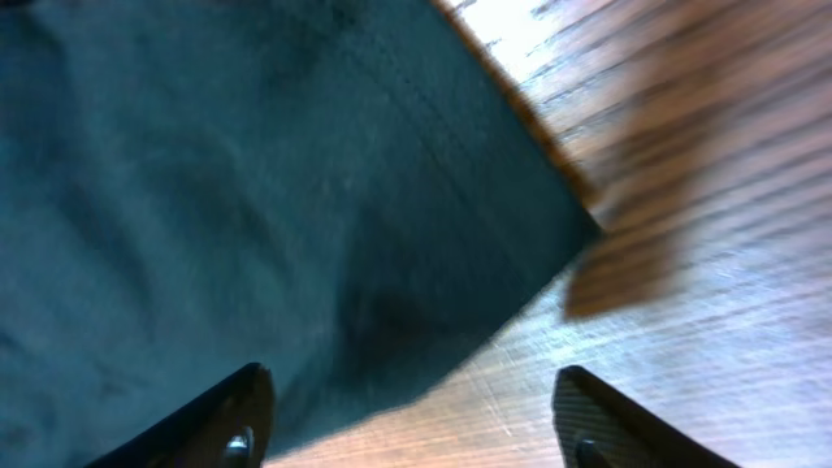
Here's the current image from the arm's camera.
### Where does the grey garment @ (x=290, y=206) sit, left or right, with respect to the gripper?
left

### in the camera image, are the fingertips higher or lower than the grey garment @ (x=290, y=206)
lower

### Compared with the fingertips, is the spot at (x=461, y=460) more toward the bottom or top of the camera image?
bottom

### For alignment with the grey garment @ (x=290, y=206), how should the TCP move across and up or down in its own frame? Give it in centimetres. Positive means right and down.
-3.3, -3.0

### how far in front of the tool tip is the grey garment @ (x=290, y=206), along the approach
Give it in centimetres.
3.5

